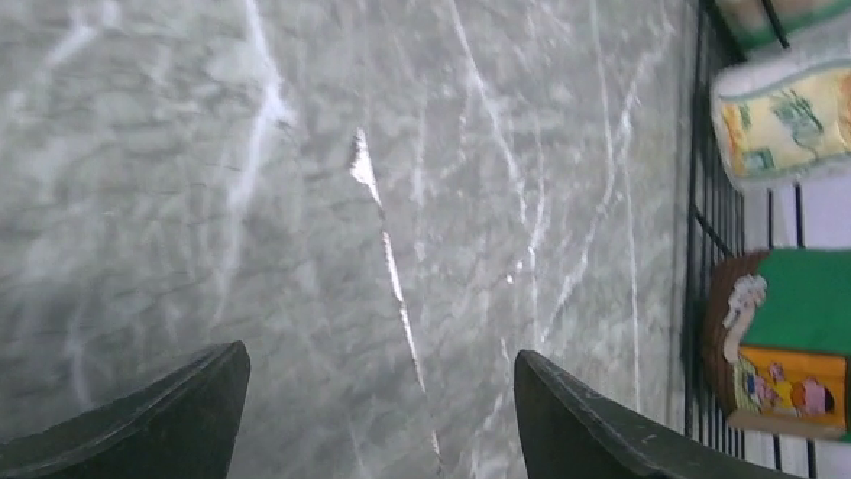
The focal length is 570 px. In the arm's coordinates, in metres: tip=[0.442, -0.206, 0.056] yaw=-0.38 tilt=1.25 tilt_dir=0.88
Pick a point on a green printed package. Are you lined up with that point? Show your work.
Green printed package: pixel (783, 350)
Going straight down, the gripper lands at: (298, 370)
Error right in the image ≈ 0.288 m
Error up in the image ≈ 0.031 m
Image right, in the arm's axes = (cos(yaw), sin(yaw)) = (cos(-0.38), sin(-0.38)) = (0.929, -0.371)
Image up, in the arm's axes = (-sin(yaw), cos(yaw)) = (0.371, 0.929)
Move = error right × image right + error up × image up = 0.288 × (0.929, -0.371) + 0.031 × (0.371, 0.929) = (0.279, -0.078) m
New position = tip + move = (0.442, -0.206) + (0.279, -0.078) = (0.721, -0.284) m
Length of the move = √(0.279² + (-0.078)²) = 0.290 m
Lined up (within 0.02 m)? 0.290 ≥ 0.02, so no
